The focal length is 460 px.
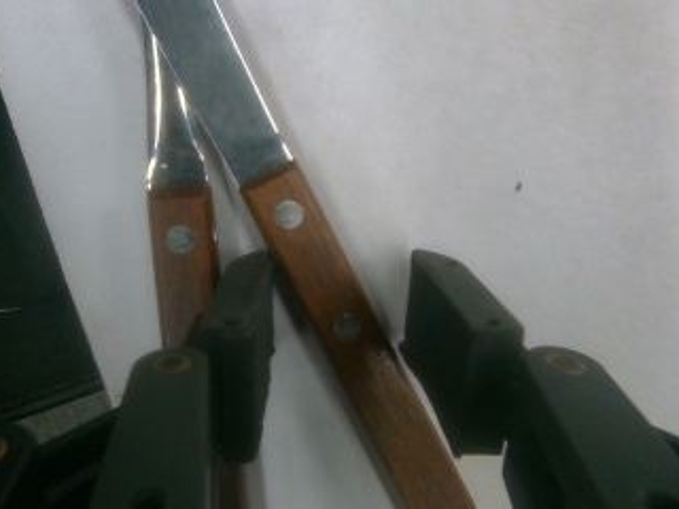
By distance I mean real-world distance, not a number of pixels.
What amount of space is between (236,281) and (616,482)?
59 mm

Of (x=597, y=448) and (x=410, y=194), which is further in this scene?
(x=410, y=194)

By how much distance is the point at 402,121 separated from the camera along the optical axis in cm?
10.8

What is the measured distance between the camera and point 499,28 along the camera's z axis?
10.9 cm

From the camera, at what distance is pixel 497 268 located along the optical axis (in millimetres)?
119

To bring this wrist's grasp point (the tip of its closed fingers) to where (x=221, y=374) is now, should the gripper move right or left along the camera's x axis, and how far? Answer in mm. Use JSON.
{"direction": "left", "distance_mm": 17}

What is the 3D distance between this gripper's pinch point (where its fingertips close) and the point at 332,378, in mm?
25

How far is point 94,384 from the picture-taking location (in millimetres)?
246

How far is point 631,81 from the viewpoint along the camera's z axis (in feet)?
0.38

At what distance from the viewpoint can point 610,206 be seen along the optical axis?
0.12 metres

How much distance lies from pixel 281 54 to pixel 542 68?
0.06 metres

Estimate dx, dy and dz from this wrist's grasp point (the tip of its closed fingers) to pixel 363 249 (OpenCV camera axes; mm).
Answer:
(6, -8, -1)

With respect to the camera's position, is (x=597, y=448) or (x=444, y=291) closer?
(x=597, y=448)

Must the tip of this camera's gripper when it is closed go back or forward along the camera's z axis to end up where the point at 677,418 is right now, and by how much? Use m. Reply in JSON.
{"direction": "forward", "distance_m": 0.022}

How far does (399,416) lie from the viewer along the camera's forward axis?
10.4 centimetres

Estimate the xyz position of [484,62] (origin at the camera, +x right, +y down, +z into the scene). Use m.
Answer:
(0.033, -0.045, 0.110)

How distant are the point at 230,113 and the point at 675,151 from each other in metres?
0.11

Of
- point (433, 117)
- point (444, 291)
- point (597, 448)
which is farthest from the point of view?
point (433, 117)

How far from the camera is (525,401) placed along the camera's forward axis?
66 millimetres

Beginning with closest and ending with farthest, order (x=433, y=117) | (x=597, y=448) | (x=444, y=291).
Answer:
1. (x=597, y=448)
2. (x=444, y=291)
3. (x=433, y=117)

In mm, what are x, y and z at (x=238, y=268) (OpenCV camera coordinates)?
(-19, 3, 87)

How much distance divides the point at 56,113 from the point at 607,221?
133 mm

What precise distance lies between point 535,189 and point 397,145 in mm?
36

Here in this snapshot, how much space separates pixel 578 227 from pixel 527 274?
17 mm

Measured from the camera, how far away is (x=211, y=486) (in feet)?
0.16

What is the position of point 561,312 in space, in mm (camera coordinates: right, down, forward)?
(57, 15, 124)

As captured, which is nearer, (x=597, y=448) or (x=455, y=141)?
(x=597, y=448)
